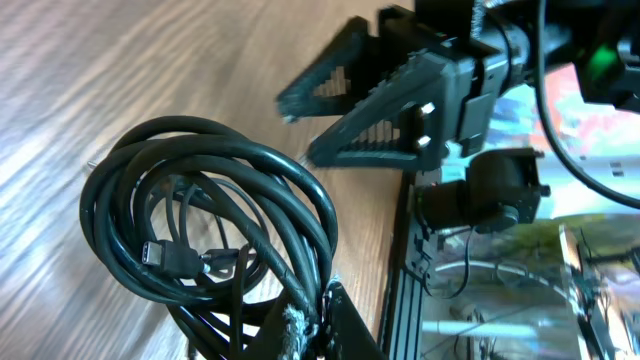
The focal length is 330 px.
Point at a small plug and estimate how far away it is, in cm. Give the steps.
Position in the image: (167, 255)
Edge pixels: (170, 276), (180, 244)
Span in the image = √((180 − 170)² + (276 − 244)²) = 34 px
Actual span ≈ 1.2 cm
Distance from the camera = focal length × actual span ÷ span in the image = 330 × 1.2 ÷ 34 = 11.6 cm
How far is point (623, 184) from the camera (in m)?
0.312
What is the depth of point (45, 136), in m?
0.204
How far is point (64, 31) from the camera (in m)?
0.225
